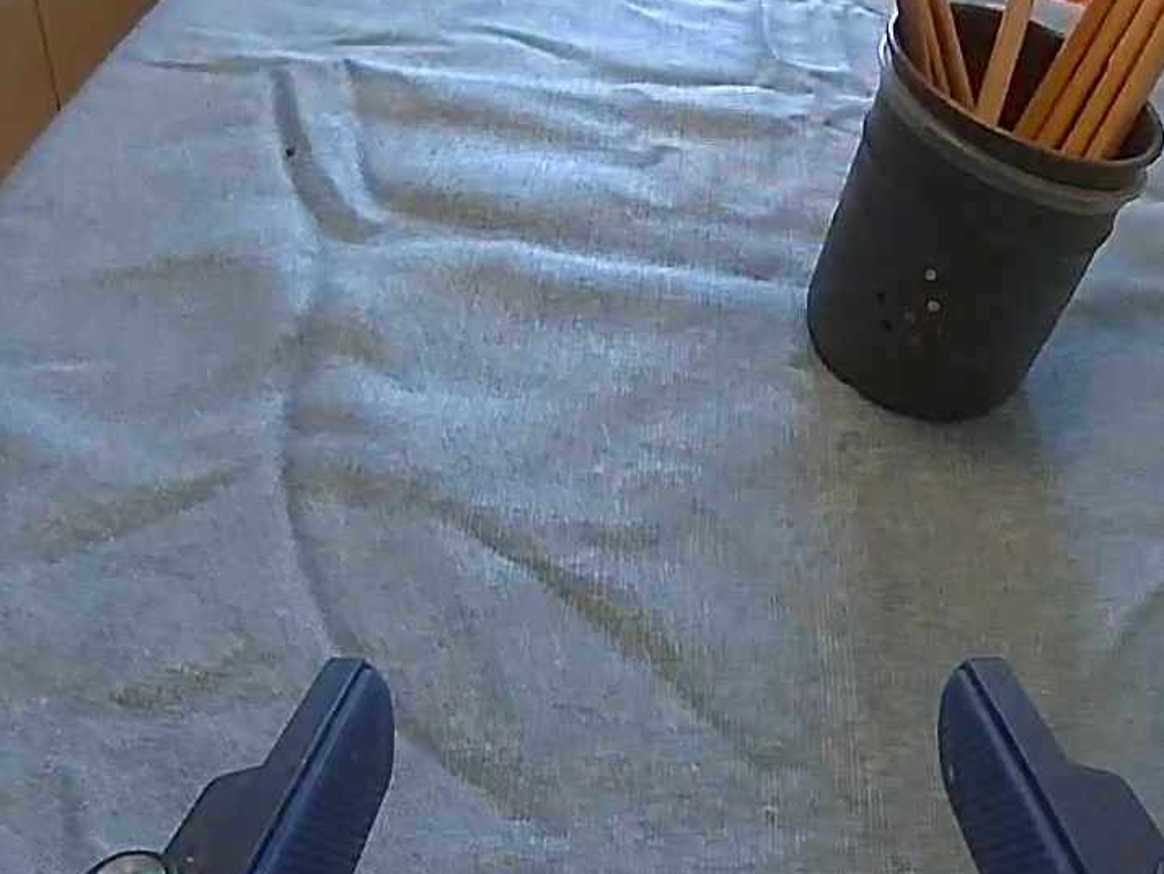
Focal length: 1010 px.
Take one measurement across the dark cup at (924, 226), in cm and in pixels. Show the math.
True size ≈ 7.1 cm
Endpoints: (839, 199), (1081, 277)
Size in the image = sqrt((1081 - 839)^2 + (277 - 199)^2) = 254 px
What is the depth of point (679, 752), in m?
0.22
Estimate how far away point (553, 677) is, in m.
0.22
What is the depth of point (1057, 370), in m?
0.32
